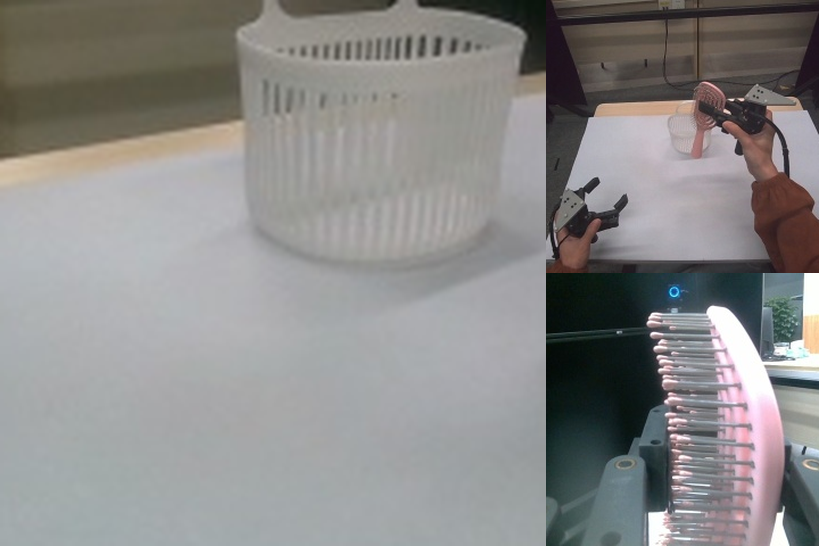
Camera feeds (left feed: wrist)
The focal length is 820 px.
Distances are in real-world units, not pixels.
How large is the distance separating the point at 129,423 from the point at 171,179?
205 mm

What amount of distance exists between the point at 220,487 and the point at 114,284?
0.424ft

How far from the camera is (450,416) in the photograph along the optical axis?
0.273m

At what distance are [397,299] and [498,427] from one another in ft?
0.278

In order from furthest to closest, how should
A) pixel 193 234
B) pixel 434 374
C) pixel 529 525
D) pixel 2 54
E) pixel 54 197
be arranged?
pixel 2 54 > pixel 54 197 > pixel 193 234 > pixel 434 374 > pixel 529 525

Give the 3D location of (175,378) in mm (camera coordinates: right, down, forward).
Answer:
(-34, 36, 288)

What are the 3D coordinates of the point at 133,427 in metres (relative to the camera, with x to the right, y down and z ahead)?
(-0.045, 0.049, 0.265)

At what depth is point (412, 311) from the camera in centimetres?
33.3

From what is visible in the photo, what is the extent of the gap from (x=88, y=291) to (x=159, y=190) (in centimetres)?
10.6

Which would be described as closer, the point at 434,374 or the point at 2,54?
the point at 434,374

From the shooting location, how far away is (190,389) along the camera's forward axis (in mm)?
283

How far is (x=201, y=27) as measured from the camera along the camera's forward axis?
5.239 ft

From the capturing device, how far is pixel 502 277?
0.360 metres

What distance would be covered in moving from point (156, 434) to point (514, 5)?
4.916 ft

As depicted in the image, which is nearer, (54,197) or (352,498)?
(352,498)

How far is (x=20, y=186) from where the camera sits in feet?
1.412

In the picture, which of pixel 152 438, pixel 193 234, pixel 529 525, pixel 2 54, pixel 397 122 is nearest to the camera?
pixel 529 525

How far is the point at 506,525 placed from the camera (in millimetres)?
232

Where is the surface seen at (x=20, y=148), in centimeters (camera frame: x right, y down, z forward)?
(-47.9, -23.7, 154.2)

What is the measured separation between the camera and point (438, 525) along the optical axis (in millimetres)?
231

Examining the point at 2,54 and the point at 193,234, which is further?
the point at 2,54

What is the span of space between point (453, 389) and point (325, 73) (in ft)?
0.427

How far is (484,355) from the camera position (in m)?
0.305
